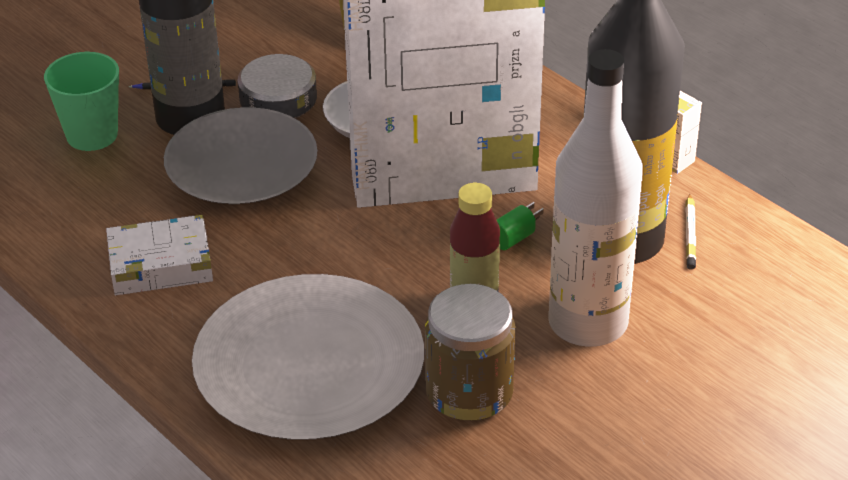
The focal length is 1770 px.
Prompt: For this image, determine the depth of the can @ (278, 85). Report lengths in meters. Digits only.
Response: 1.90

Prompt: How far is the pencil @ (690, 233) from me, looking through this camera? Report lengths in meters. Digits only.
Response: 1.76

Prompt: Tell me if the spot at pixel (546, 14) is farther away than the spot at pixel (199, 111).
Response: Yep.

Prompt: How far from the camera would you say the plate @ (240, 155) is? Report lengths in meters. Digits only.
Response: 1.86

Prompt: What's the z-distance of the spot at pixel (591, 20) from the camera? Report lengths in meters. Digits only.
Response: 3.23

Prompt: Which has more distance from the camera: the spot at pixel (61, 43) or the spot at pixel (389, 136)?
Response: spot at pixel (61, 43)

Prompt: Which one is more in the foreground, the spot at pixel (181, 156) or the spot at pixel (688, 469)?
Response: spot at pixel (688, 469)

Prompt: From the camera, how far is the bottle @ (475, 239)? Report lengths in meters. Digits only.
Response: 1.61

